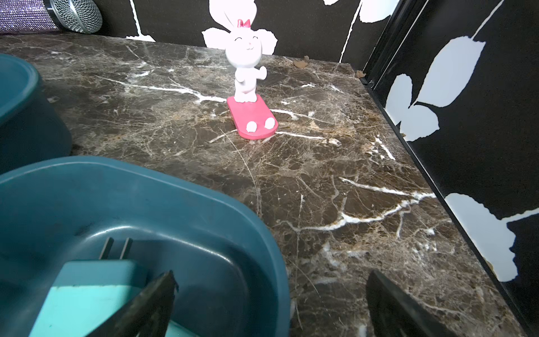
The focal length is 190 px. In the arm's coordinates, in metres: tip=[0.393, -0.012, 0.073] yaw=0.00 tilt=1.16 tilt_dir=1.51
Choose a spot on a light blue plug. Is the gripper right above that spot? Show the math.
Light blue plug: at (87, 291)
Spot straight below the gripper: (258, 294)
Gap right in the image: about -0.096 m
Gap up in the image: about -0.004 m
Image right, in the arm's axes = (cos(yaw), sin(yaw)) = (cos(0.00), sin(0.00)) = (1.000, 0.000)
Image up, in the arm's axes = (-sin(yaw), cos(yaw)) = (0.000, 1.000)
Move = gap right * image right + gap up * image up = -0.096 * (1.000, 0.000) + (-0.004) * (0.000, 1.000) = (-0.096, -0.004) m
New position = tip + move = (0.393, -0.012) + (-0.096, -0.004) = (0.297, -0.016) m
Distance to move = sqrt((-0.096)^2 + (-0.004)^2) = 0.096 m
Lined up (within 0.02 m)? 0.096 >= 0.02, so no
